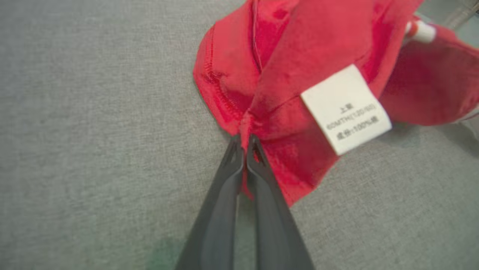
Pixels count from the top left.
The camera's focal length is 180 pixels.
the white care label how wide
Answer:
about 2.6 centimeters
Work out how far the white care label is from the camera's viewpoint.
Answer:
about 7.5 centimeters
